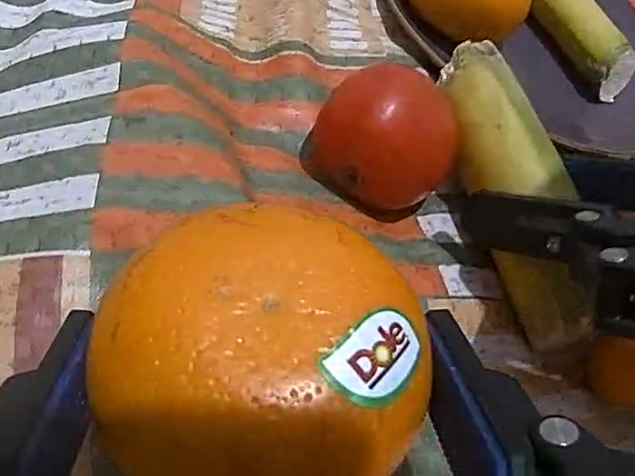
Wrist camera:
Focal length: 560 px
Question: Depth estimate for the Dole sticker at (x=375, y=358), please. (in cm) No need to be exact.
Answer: approximately 8 cm

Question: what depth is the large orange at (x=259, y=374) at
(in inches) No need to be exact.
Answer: approximately 3 in

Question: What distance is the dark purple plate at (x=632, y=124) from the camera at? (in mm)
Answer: approximately 244 mm

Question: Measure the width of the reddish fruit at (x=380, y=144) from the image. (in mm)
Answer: approximately 46 mm

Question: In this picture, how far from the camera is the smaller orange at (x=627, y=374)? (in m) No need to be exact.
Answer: approximately 0.15 m

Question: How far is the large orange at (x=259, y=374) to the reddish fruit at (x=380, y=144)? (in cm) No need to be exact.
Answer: approximately 11 cm

